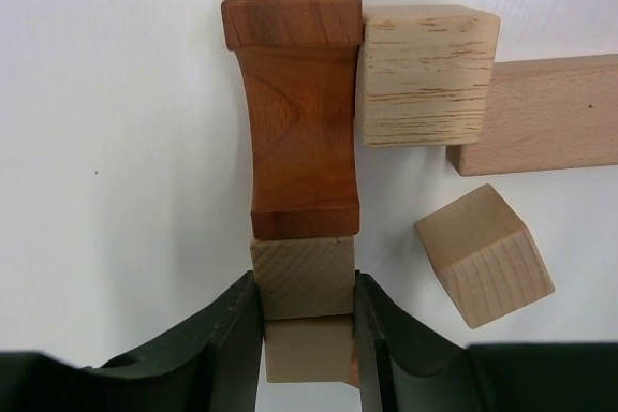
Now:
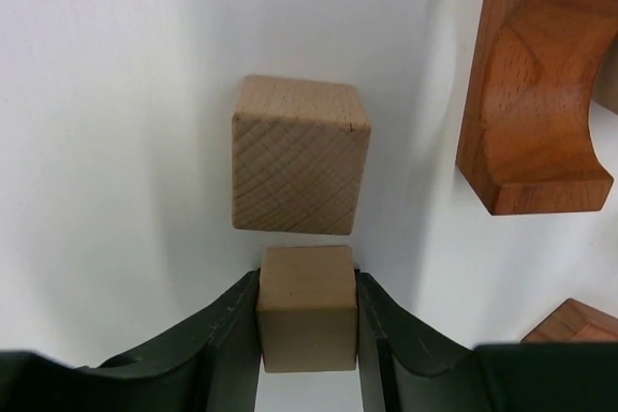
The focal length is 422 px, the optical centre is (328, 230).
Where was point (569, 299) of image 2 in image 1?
hidden
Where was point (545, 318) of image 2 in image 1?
hidden
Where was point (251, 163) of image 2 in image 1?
moved
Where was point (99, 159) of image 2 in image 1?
out of view
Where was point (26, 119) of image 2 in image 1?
out of view
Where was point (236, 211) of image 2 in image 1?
moved
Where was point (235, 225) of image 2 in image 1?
moved
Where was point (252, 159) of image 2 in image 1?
moved
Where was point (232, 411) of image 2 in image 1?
on the gripper
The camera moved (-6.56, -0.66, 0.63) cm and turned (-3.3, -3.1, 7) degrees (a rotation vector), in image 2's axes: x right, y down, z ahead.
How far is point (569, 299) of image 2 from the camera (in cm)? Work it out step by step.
Same point in image 1: hidden, so can't triangulate
Depth by eye ≈ 16.7 cm
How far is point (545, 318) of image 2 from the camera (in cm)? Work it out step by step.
Same point in image 1: hidden, so can't triangulate
Depth by eye ≈ 17.3 cm
